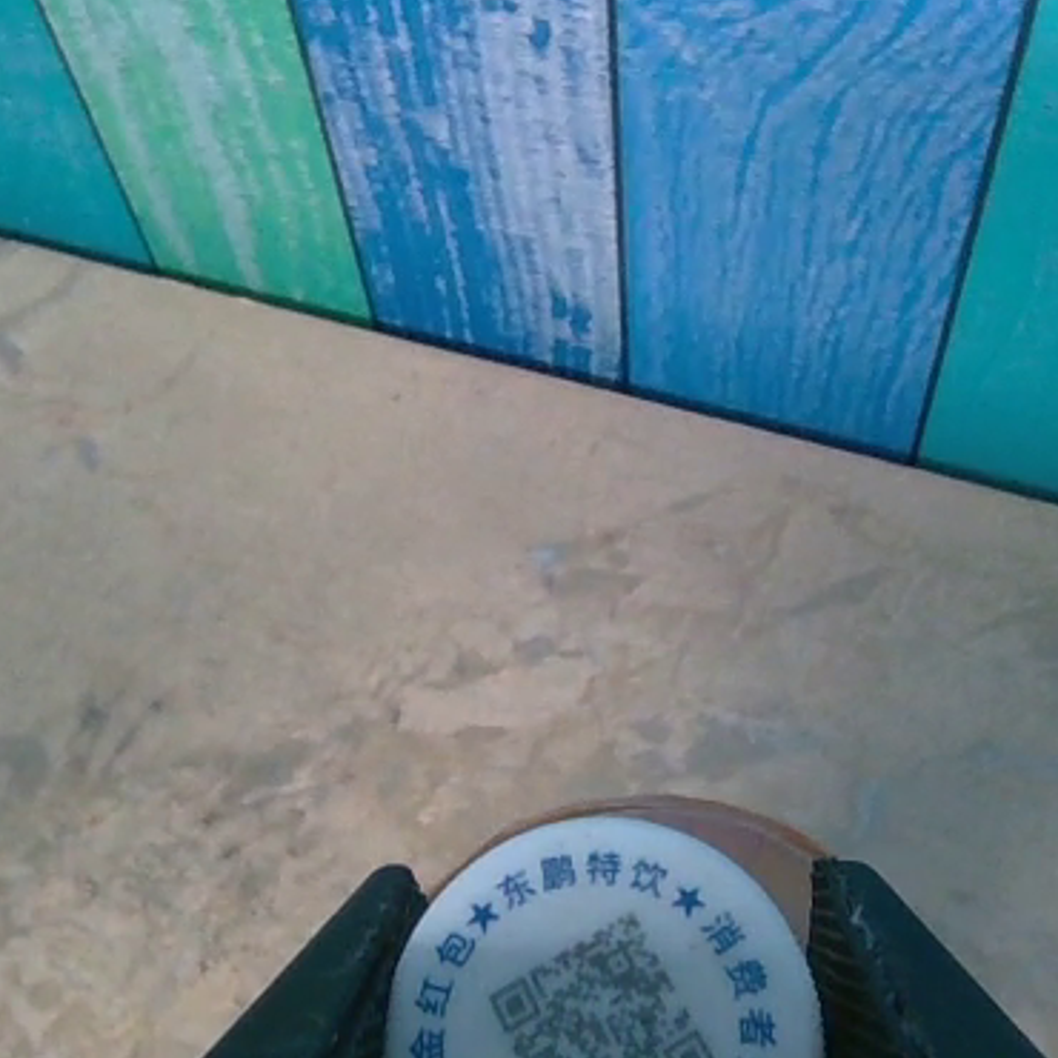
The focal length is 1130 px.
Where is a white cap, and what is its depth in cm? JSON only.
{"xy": [601, 1050], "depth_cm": 7.4}
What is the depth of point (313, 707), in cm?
29.4
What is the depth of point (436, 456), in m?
0.338
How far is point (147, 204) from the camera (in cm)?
39.3
